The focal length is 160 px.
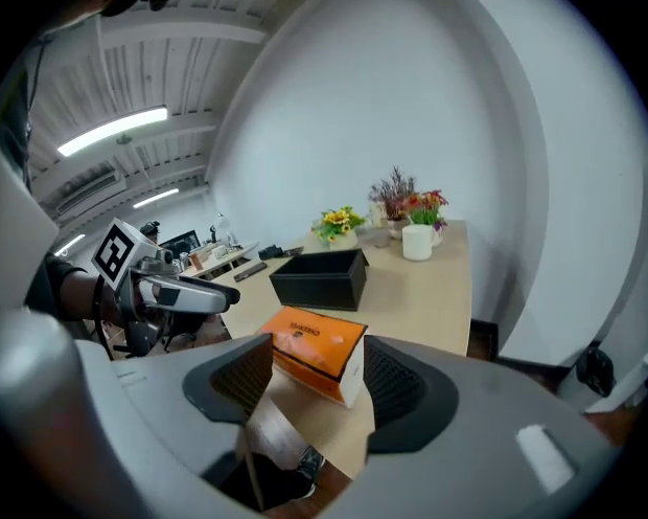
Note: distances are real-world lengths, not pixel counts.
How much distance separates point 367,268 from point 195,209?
18.677ft

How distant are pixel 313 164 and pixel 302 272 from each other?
1.131 meters

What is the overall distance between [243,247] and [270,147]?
114.2 cm

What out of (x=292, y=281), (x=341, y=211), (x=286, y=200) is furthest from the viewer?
(x=286, y=200)

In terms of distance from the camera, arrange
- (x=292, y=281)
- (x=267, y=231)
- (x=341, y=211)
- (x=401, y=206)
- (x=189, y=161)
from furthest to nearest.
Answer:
(x=189, y=161) > (x=267, y=231) > (x=341, y=211) > (x=401, y=206) > (x=292, y=281)

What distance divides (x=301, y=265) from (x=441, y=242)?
0.502 meters

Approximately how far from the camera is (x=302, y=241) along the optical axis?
102.2cm

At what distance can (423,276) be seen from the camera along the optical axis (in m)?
0.358

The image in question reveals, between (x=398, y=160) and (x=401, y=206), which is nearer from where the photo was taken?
(x=401, y=206)

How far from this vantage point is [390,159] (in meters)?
0.823

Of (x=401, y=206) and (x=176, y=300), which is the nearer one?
(x=176, y=300)

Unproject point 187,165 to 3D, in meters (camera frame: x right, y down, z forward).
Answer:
(-3.433, -2.393, 2.851)

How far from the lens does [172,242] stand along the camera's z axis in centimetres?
364.2

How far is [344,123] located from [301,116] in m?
0.460

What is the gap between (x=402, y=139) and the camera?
0.719 metres

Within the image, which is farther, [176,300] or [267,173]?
[267,173]

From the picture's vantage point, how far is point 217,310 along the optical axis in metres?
0.144

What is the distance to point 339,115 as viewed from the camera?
0.873 m

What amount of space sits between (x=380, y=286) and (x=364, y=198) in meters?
0.865

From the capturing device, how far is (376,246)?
0.618m

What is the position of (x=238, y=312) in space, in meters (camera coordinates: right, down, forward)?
(-0.252, 0.157, 0.418)

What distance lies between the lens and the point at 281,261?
76.8 cm

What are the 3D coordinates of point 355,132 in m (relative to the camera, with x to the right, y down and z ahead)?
(0.216, -0.841, 0.870)
